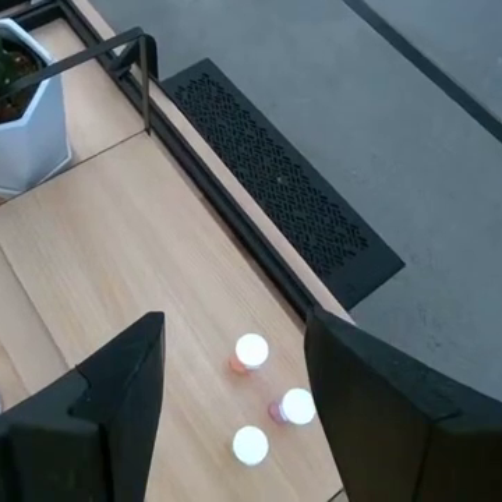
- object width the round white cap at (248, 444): 3 centimeters
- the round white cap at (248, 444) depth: 33 centimeters
